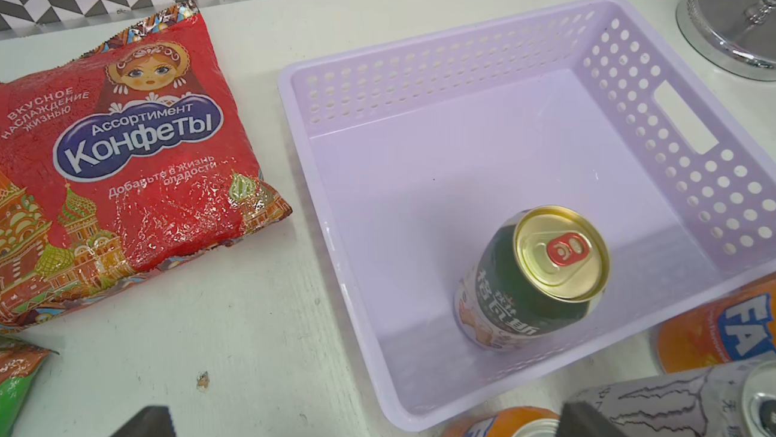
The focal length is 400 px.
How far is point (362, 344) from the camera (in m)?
0.240
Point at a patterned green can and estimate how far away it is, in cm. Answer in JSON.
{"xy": [533, 286], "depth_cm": 23.1}
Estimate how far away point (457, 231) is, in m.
0.355
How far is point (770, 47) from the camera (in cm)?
47.0
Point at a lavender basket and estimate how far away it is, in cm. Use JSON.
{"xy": [461, 126], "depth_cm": 41.1}
